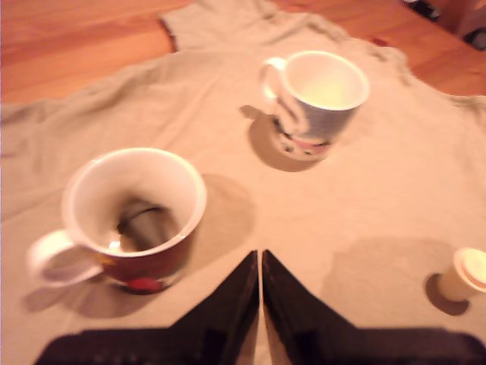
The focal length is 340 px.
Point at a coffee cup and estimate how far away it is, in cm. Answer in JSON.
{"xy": [320, 89], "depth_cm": 35.8}
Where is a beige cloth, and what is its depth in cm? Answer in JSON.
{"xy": [365, 222], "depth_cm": 32.2}
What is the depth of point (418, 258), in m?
0.306
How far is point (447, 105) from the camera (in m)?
0.450
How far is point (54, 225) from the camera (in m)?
0.273
